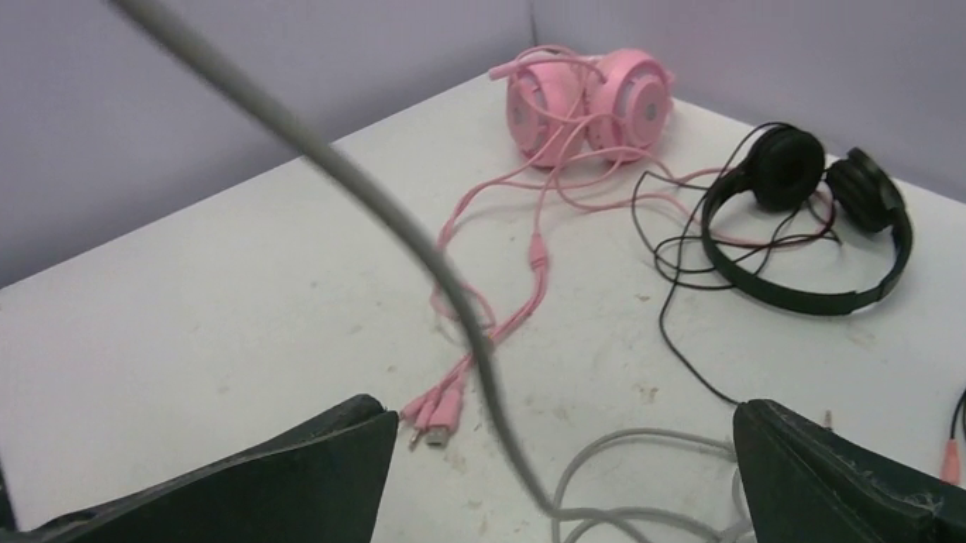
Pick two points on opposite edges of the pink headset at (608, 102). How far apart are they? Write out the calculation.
Real size ≈ 16.2 cm
Opposite edges: (506, 109), (672, 98)
Size in pixels = √((672 - 506)² + (109 - 98)²) = 166 px
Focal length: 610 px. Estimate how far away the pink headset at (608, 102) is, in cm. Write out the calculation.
Depth = focal length · real size / size in pixels = 610 · 16.2 / 166 = 59.5 cm
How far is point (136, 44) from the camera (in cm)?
57.0
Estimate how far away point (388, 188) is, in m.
0.628
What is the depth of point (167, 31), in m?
0.577
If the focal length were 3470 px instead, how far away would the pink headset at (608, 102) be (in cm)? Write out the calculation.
Depth = focal length · real size / size in pixels = 3470 · 16.2 / 166 = 338.6 cm
